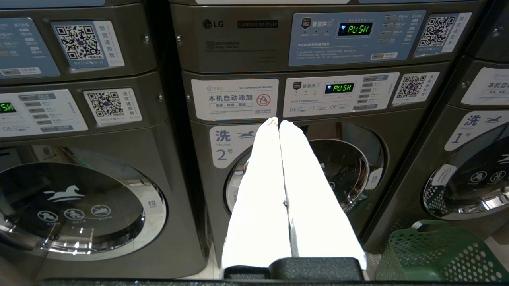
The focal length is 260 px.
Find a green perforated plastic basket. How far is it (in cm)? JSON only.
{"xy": [433, 254], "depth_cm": 114.2}
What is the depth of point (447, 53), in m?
0.596
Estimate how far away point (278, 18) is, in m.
0.476
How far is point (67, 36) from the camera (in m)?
0.458
